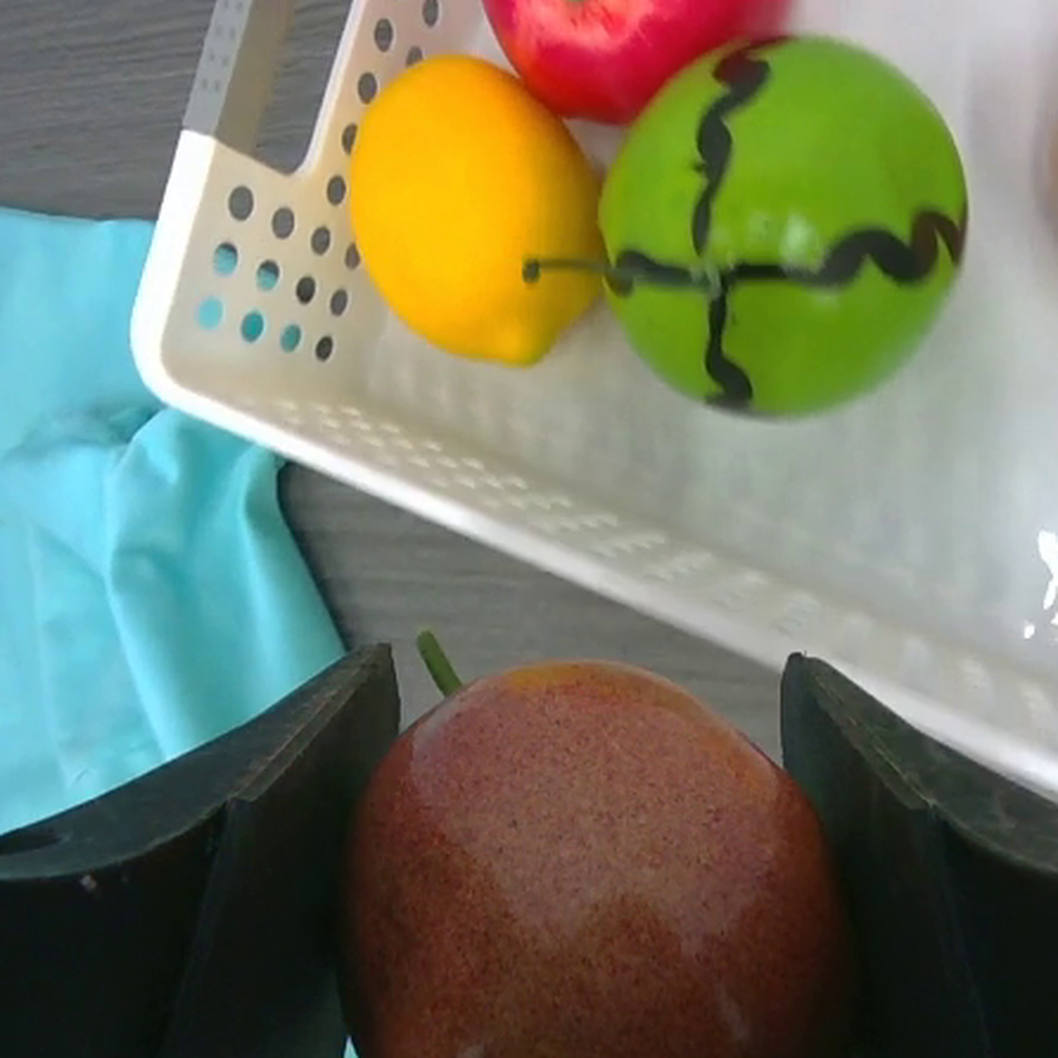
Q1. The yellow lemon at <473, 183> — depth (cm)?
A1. Estimated at 22.5 centimeters.

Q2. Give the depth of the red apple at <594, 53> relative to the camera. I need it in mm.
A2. Close to 214 millimeters.

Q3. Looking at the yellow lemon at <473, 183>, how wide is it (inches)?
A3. Approximately 2.9 inches.

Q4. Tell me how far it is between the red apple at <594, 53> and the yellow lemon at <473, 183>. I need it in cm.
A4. Best guess: 4.1 centimeters.

